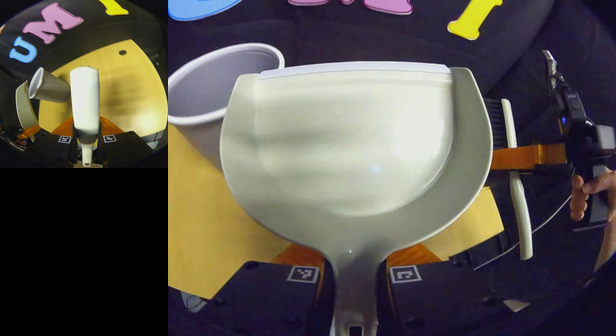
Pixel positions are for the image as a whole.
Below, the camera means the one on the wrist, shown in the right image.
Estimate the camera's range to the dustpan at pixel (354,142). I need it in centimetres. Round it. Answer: About 13 centimetres.
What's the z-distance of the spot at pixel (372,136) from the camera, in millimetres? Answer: About 128 millimetres.
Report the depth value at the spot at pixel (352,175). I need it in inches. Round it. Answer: About 5 inches.
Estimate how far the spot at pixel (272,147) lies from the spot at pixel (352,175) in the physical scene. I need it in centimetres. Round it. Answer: About 6 centimetres.
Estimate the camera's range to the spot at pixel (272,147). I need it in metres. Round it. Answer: About 0.12 metres.
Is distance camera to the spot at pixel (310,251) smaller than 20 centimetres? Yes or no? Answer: Yes.
